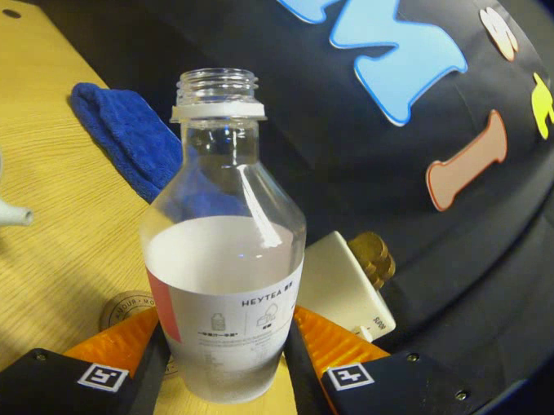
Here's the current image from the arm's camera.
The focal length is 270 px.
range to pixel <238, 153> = 8.3cm
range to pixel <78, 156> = 20.4cm
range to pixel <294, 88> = 36.1cm
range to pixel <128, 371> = 6.3cm
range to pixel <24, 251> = 10.2cm
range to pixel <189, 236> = 7.5cm
